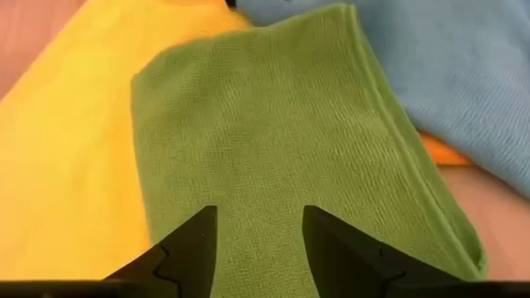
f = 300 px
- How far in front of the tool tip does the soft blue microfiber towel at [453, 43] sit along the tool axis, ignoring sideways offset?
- roughly 88 mm
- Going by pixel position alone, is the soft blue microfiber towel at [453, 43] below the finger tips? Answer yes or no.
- no
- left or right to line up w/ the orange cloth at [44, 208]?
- left
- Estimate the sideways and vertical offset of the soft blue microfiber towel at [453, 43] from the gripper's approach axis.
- 111 mm right / 61 mm up
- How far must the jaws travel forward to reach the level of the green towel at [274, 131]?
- roughly 73 mm
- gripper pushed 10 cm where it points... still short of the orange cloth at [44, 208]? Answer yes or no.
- no
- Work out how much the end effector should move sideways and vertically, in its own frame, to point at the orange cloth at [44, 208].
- 138 mm left / 40 mm down
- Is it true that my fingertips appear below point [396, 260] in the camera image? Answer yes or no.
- no
